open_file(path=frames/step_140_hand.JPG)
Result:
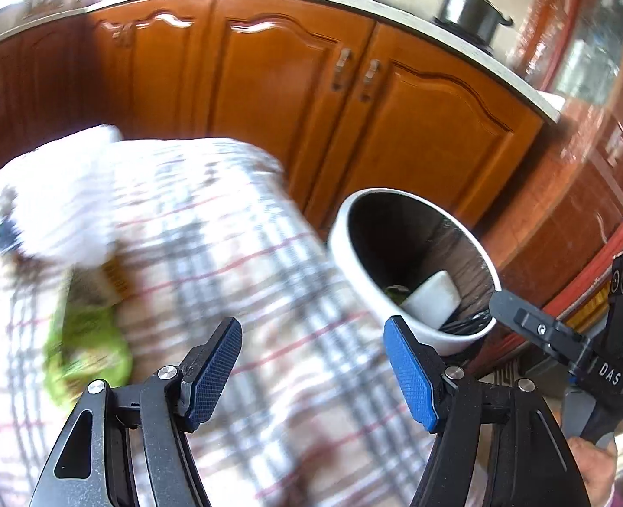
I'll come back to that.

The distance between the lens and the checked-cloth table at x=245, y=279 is 19.4 cm.
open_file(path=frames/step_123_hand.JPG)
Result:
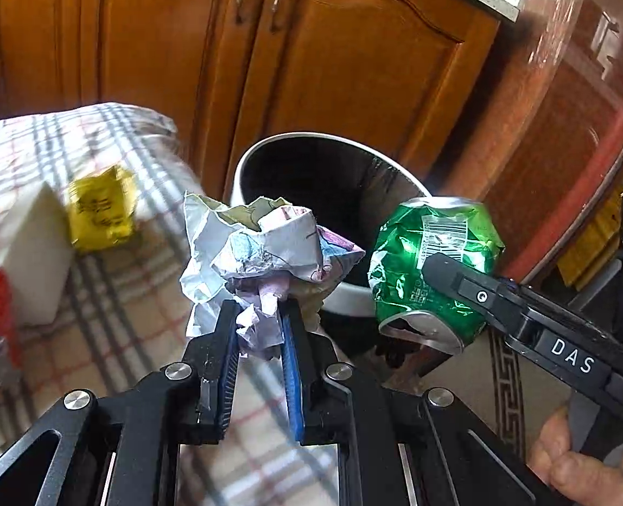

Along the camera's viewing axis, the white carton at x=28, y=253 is 12.8 cm out.
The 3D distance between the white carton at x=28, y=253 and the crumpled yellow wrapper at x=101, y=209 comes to 5.6 cm.
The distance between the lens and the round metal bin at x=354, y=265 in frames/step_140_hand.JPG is 21.0 cm.
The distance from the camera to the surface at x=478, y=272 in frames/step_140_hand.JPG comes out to 28.6 cm.
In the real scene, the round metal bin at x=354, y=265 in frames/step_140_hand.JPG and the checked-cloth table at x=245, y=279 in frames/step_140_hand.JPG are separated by 8.4 cm, point to point.
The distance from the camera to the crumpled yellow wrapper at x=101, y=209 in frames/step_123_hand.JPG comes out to 17.2 cm.
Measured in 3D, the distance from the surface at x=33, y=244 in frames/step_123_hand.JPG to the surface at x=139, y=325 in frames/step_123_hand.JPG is 7.9 cm.
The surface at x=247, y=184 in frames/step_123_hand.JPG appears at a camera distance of 27.5 cm.
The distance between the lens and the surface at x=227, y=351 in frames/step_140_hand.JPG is 9.9 cm.
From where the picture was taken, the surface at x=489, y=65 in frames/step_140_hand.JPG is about 36.0 cm away.
